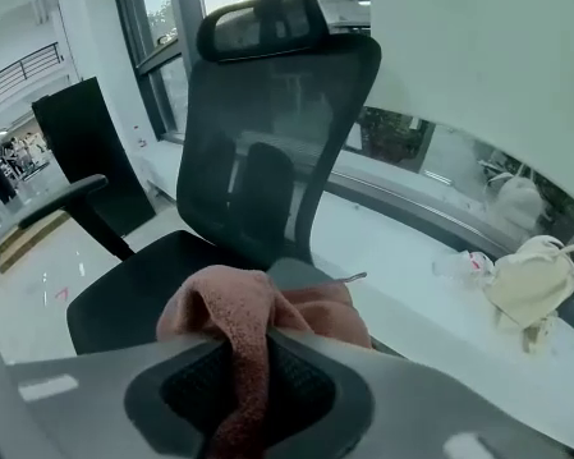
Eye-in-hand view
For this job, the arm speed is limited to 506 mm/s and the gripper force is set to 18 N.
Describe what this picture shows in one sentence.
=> A gripper holds a pinkish-brown cloth in front of a black office chair that stands beside a window and a white ledge.
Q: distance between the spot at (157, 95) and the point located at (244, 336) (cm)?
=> 203.0 centimeters
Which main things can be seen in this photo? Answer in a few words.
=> Office chair, pinkish-brown cloth, window, cream bag, gripper
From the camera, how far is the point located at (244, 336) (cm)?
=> 8.8 centimeters
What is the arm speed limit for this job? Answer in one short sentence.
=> The arm speed limit is 506 mm/s.
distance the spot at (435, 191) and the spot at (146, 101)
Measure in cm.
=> 210.1 centimeters
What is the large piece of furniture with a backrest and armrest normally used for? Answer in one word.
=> Sitting
